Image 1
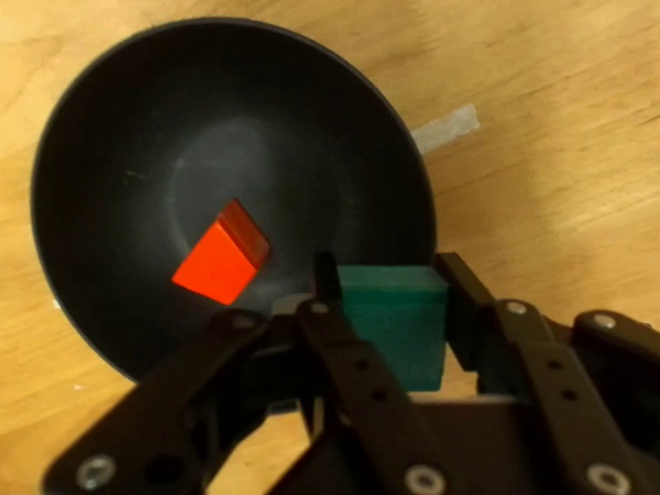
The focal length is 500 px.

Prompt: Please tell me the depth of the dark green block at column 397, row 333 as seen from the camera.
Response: 15.2 cm

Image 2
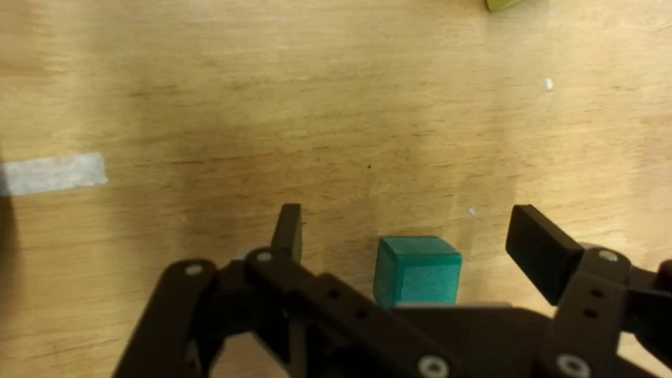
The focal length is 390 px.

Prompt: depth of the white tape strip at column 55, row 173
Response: 14.9 cm

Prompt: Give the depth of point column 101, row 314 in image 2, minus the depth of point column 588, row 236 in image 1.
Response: -9.8 cm

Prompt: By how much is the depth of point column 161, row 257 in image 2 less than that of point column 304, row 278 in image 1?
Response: 10.5 cm

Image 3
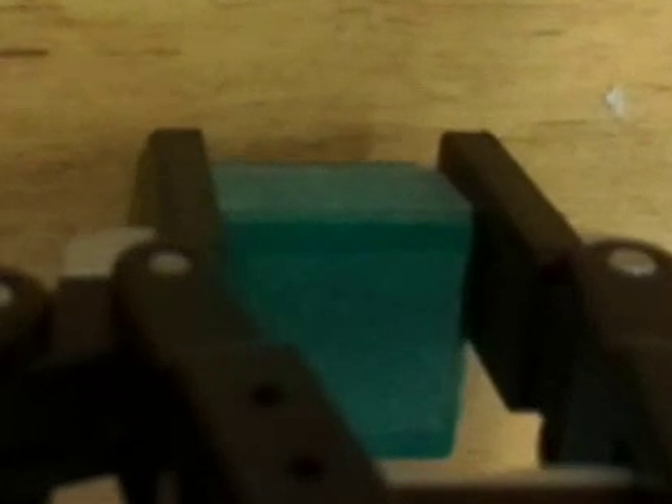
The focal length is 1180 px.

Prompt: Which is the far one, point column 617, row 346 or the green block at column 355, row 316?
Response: the green block at column 355, row 316

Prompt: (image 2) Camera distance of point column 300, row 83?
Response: 16.3 cm

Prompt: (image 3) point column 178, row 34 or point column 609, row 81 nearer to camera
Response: point column 178, row 34

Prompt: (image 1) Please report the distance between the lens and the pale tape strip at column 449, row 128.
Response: 25.1 cm

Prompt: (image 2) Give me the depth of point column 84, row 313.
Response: 16.6 cm

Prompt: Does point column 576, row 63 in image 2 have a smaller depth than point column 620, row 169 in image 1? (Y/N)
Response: Y

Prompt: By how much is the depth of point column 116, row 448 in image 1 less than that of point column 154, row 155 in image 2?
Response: 7.7 cm

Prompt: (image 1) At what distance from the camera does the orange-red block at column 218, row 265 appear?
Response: 24.9 cm

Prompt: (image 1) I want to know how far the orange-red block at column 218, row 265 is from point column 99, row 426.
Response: 16.7 cm

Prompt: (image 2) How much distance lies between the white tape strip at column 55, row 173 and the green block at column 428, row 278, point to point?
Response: 15.9 cm

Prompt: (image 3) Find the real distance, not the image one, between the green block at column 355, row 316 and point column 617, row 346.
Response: 4.4 cm

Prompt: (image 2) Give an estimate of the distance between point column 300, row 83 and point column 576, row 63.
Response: 14.0 cm

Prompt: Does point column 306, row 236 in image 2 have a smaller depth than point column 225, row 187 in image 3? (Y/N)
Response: N

